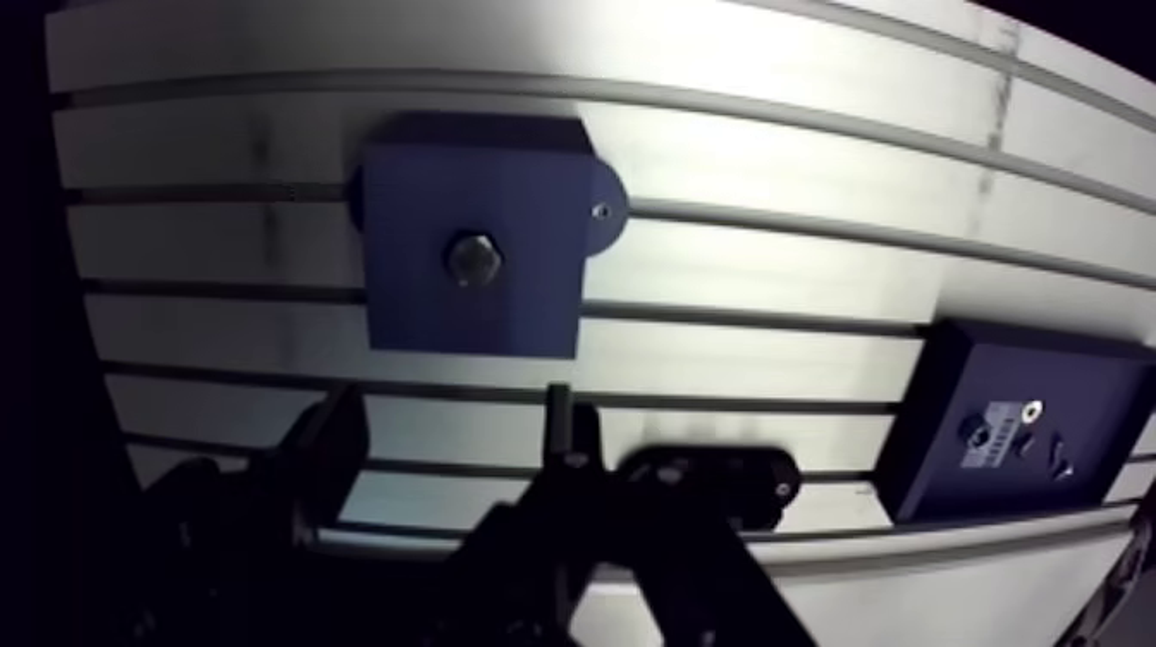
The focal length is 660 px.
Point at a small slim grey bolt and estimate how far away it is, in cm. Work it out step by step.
Position in the image: (475, 257)
Opposite edges: (446, 260), (501, 260)
Apparent span = 501 - 446 = 55 px
True span ≈ 1.8 cm
Depth = focal length · true span / apparent span = 660 · 1.8 / 55 = 21.6 cm
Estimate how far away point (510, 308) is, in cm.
22.5
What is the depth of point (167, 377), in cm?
31.2
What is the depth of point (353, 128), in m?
0.258
